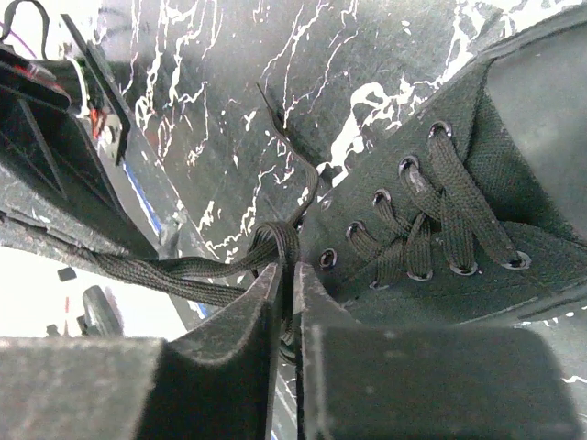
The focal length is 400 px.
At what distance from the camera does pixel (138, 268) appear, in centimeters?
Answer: It's about 15 centimeters away.
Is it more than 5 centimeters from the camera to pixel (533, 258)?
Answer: Yes.
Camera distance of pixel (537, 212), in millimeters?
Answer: Roughly 109 millimeters.
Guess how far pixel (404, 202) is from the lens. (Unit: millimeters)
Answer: Roughly 136 millimeters from the viewpoint.
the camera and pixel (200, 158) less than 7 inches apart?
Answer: No.
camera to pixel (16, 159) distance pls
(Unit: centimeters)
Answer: Roughly 14 centimeters from the viewpoint.
